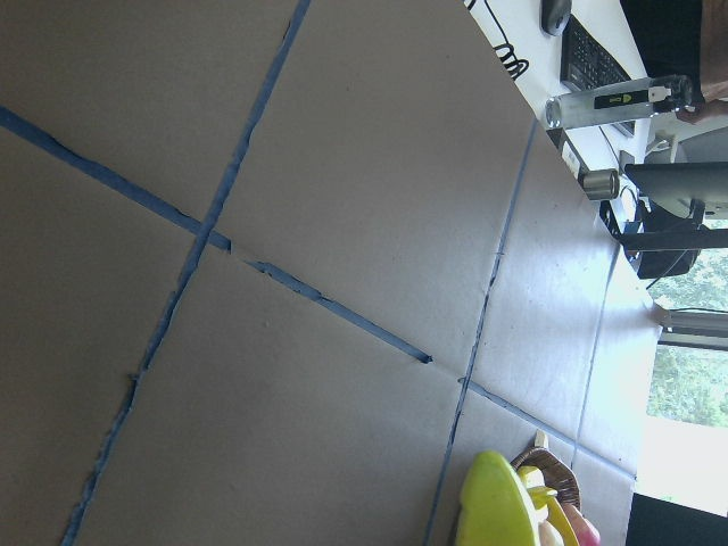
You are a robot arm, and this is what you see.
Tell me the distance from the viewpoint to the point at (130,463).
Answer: 34.4 centimetres
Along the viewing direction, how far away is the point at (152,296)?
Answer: 35.2 centimetres
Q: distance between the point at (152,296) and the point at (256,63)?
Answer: 19.5 centimetres
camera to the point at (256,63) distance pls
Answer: 40.8 centimetres
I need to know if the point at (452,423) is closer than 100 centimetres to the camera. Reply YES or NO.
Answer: YES
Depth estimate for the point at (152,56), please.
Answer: 34.8 centimetres
